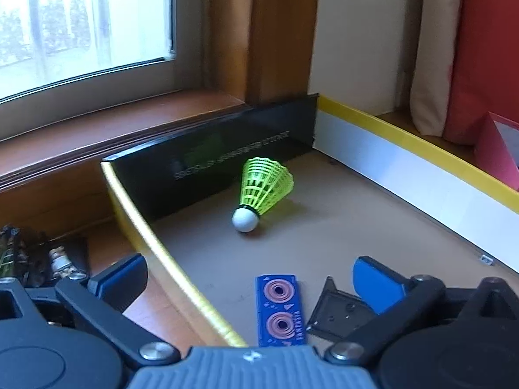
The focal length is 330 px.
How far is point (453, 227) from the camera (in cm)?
35.9
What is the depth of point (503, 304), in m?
0.071
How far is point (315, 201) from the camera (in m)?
0.406
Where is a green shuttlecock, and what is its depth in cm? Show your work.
Position in the image: (267, 181)
Edges: (234, 211), (281, 164)
Size in pixels = √((281 − 234)² + (211 − 164)²) = 66 px
Physical size ≈ 7.5 cm
Distance = focal length × physical size / size in pixels = 330 × 7.5 / 66 = 37.5 cm
